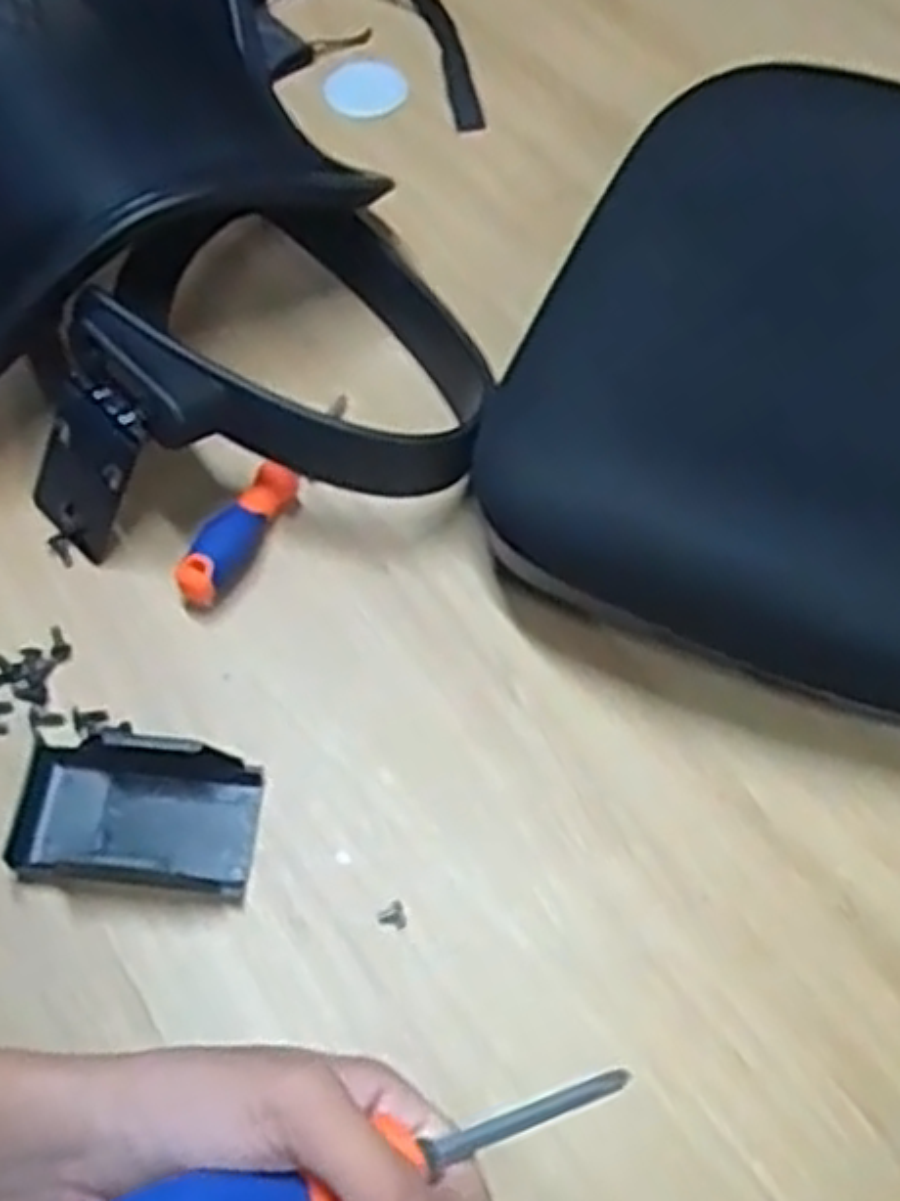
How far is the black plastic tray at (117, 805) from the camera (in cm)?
71.8
